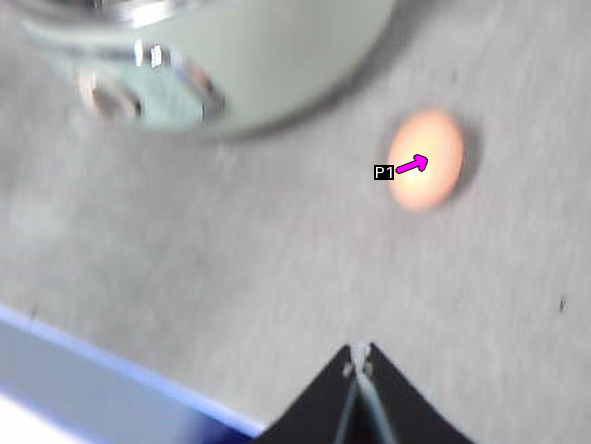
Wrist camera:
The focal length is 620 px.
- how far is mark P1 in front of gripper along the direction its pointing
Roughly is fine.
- Looks like 0.23 m.
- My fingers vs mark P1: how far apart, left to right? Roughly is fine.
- It comes to 0.04 m right.
